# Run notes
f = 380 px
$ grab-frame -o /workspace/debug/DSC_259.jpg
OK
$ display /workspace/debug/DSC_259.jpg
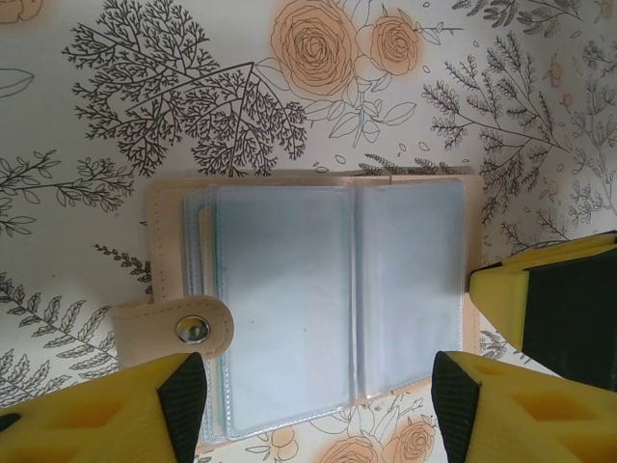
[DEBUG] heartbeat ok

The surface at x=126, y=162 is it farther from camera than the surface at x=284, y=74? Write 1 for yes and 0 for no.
0
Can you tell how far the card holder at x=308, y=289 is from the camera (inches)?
From the lens, the card holder at x=308, y=289 is about 6.0 inches away.
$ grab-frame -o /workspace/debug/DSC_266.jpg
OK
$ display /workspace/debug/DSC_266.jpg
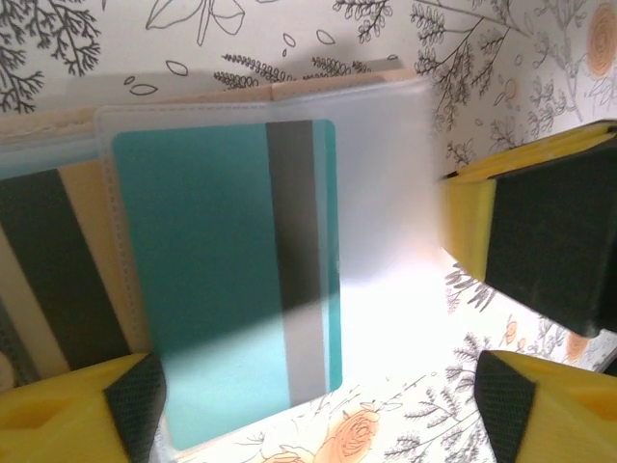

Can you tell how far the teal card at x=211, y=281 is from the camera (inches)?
The z-distance from the camera to the teal card at x=211, y=281 is 3.9 inches.
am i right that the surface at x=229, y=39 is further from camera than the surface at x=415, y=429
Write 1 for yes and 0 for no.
0
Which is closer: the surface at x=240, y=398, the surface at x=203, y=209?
For the surface at x=240, y=398 versus the surface at x=203, y=209, closer to the camera is the surface at x=203, y=209.
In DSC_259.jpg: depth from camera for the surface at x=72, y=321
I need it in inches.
The distance between the camera and the surface at x=72, y=321 comes out to 4.9 inches.
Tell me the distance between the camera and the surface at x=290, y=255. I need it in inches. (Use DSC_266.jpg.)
The camera is separated from the surface at x=290, y=255 by 4.4 inches.
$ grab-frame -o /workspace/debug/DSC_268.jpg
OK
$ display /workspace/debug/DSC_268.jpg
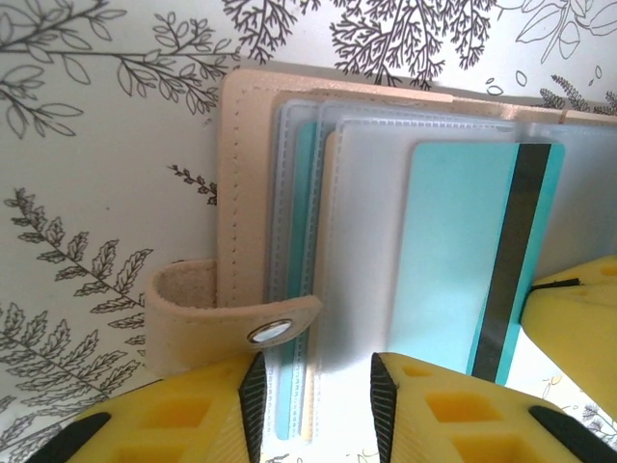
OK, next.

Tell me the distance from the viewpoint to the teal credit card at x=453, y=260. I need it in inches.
Looking through the camera, the teal credit card at x=453, y=260 is about 4.2 inches away.
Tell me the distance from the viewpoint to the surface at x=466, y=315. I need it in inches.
The depth of the surface at x=466, y=315 is 4.6 inches.
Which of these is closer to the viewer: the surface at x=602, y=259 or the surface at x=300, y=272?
Out of the surface at x=602, y=259 and the surface at x=300, y=272, closest to the camera is the surface at x=300, y=272.
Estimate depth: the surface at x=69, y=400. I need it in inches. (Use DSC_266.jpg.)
The camera depth at the surface at x=69, y=400 is 2.7 inches.
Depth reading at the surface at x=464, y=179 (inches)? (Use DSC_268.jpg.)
In camera coordinates, the surface at x=464, y=179 has a depth of 3.9 inches.
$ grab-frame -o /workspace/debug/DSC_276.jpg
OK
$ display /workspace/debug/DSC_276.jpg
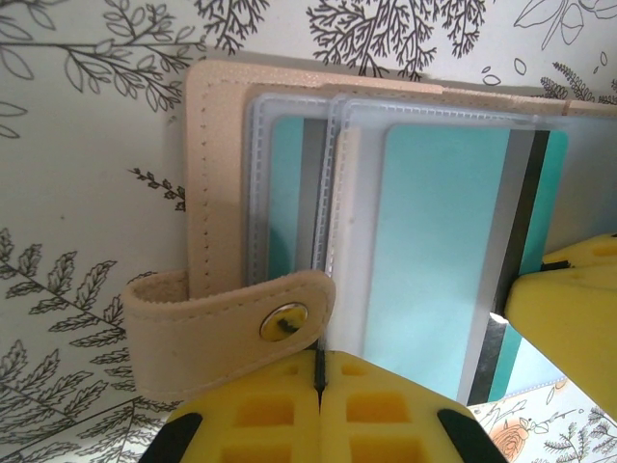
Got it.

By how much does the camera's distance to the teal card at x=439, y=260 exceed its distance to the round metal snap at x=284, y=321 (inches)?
The additional distance from the camera to the teal card at x=439, y=260, beyond the round metal snap at x=284, y=321, is 0.9 inches.
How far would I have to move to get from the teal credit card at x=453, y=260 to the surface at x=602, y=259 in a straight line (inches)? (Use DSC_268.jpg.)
The distance from the teal credit card at x=453, y=260 to the surface at x=602, y=259 is 2.5 inches.
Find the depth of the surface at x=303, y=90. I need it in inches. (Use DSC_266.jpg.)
From the lens, the surface at x=303, y=90 is about 4.4 inches away.
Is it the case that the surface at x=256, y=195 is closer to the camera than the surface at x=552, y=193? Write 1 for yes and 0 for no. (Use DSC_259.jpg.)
1
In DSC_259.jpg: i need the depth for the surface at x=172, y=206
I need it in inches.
The surface at x=172, y=206 is at a depth of 5.3 inches.
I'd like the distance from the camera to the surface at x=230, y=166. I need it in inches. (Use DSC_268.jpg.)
The camera depth at the surface at x=230, y=166 is 3.2 inches.
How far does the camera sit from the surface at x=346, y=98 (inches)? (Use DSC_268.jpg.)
The surface at x=346, y=98 lies at roughly 3.4 inches from the camera.
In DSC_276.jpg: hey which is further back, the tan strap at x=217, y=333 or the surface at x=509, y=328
Given the tan strap at x=217, y=333 and the surface at x=509, y=328, the farther one from the lens is the surface at x=509, y=328.
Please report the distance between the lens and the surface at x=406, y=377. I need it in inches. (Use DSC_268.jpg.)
The estimated depth of the surface at x=406, y=377 from the camera is 2.9 inches.
